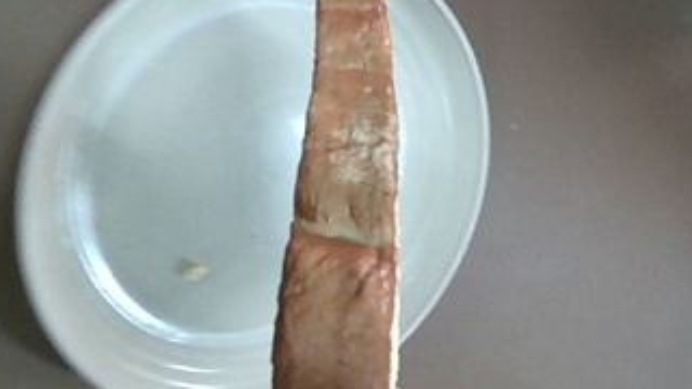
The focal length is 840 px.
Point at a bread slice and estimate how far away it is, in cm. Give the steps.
Pixel: (338, 292)
Opposite edges: (293, 230), (396, 230)
Apparent size = 396 - 293 = 103 px
True size: about 1.6 cm
Depth = focal length * true size / apparent size = 840 * 1.6 / 103 = 13.0 cm
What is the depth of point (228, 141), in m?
0.330
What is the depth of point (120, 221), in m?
0.311
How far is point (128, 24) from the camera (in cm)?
28.6
